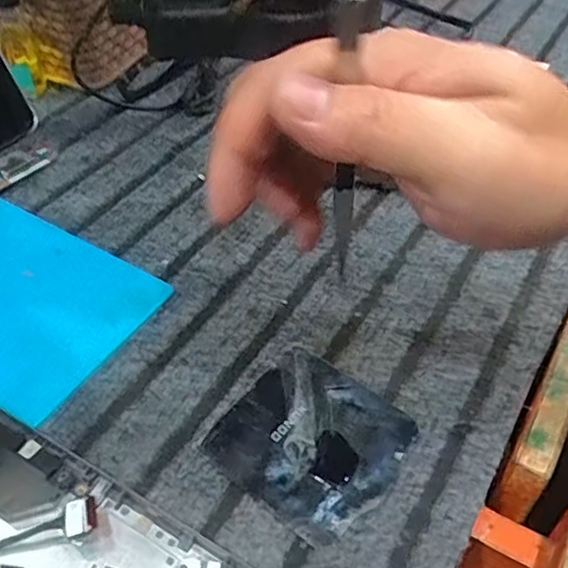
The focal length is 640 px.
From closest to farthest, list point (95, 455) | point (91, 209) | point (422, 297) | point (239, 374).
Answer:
point (95, 455)
point (239, 374)
point (422, 297)
point (91, 209)

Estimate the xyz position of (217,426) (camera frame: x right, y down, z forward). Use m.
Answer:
(-0.031, 0.066, 0.294)

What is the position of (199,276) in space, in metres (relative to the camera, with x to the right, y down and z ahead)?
(-0.048, -0.004, 0.362)

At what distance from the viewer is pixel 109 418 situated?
0.297m

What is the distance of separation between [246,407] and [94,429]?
0.232ft

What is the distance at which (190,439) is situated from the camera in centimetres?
29.0

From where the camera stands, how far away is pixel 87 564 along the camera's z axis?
246 mm

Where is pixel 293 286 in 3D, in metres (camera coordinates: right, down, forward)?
(0.005, 0.002, 0.360)

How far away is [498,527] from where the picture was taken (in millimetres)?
293

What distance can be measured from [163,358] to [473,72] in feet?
0.668

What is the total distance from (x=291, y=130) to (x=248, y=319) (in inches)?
6.48

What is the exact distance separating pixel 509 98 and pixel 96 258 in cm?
24.9

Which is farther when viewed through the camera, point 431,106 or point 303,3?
point 303,3

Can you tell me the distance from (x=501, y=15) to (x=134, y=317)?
1.566ft

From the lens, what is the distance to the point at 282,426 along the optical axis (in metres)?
0.295

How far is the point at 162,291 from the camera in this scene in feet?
1.145

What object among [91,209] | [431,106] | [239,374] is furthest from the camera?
[91,209]

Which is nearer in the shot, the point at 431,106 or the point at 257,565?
the point at 431,106

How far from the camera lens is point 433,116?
0.190 m

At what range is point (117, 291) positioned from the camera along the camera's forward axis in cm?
34.9

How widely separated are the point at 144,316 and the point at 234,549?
13.3 centimetres

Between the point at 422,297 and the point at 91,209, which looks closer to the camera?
the point at 422,297

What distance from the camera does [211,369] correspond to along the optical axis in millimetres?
318
